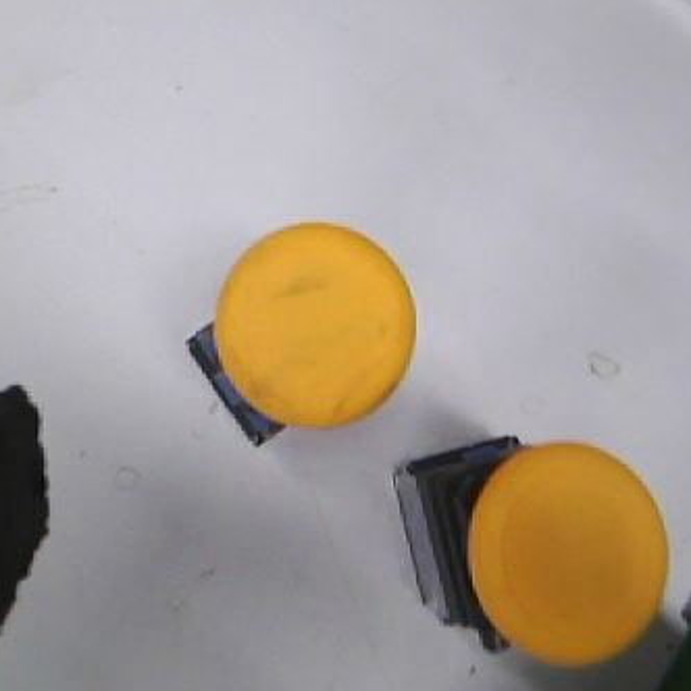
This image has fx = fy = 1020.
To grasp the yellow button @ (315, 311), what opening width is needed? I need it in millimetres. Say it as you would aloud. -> thirty-seven millimetres
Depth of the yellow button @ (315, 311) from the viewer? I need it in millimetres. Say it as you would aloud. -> one hundred eighty-nine millimetres
